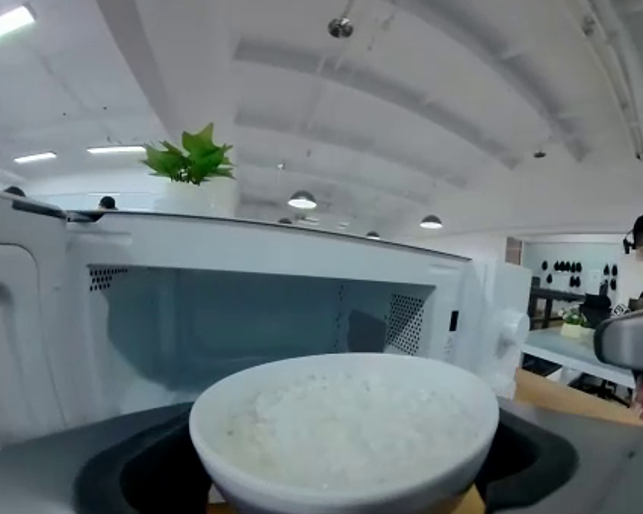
Seen from the camera, the white microwave at (264, 313) lies at a depth of 0.40 m.
From the viewpoint of this photo, point (474, 272) is 0.21 m away.
The estimated depth of point (486, 183) from the camera is 4.44 m.
In the depth comparison of point (516, 173) and point (444, 340), the closer one is point (444, 340).
